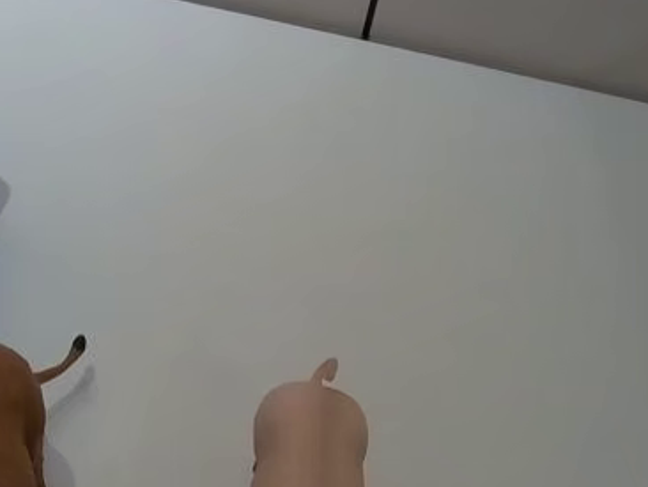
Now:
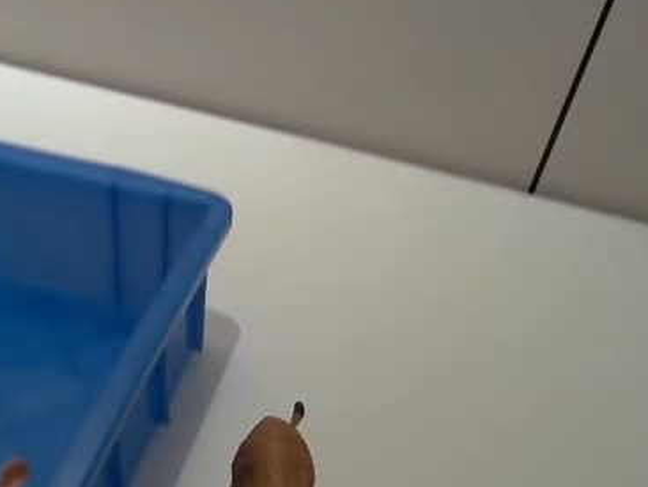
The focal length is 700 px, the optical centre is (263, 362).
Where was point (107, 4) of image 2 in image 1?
out of view
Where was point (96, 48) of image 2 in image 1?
out of view
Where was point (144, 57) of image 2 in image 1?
out of view
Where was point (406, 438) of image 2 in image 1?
[207, 296]
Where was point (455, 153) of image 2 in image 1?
out of view
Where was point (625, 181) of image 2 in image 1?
[459, 19]
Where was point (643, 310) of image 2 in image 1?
[478, 152]
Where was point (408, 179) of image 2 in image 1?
[223, 25]
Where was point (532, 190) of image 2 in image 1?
[363, 36]
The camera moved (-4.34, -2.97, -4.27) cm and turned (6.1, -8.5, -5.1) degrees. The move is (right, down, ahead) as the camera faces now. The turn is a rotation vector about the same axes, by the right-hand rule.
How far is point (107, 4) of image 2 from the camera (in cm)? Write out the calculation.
Same point in image 1: out of view, so can't triangulate
Depth ≈ 48.3 cm
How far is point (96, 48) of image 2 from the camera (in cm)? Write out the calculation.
Same point in image 1: out of view, so can't triangulate
Depth ≈ 50.6 cm
